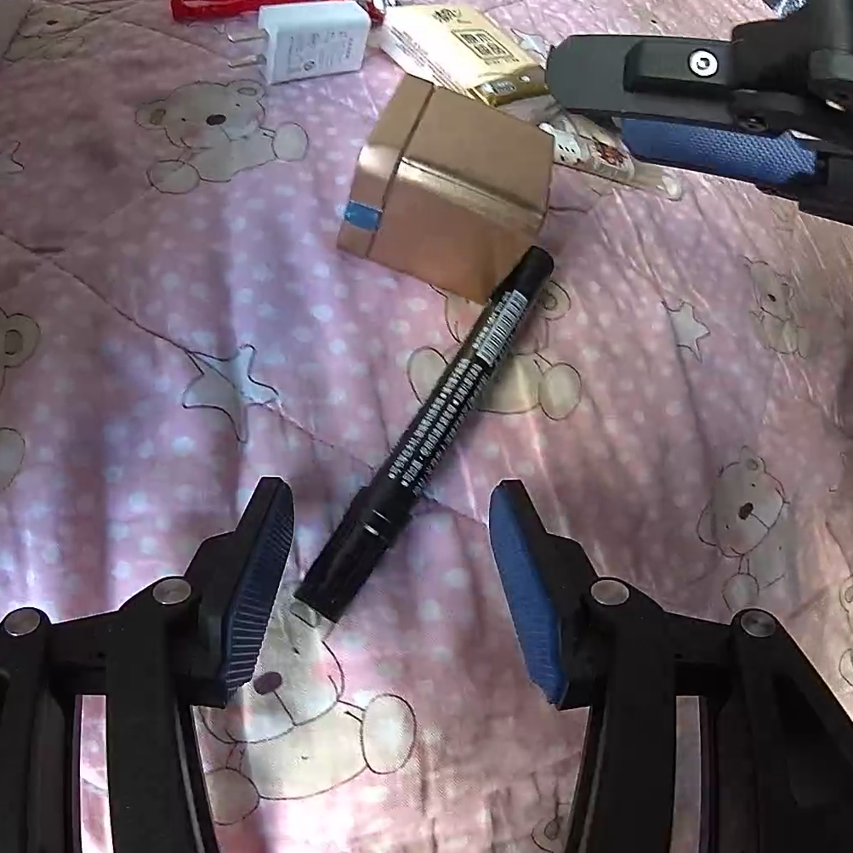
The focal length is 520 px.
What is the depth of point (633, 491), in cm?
15.7
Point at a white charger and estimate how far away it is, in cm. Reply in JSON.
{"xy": [312, 38], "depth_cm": 18.0}
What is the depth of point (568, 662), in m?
0.066
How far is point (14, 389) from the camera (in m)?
0.120
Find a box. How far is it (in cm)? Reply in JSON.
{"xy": [454, 177], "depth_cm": 13.2}
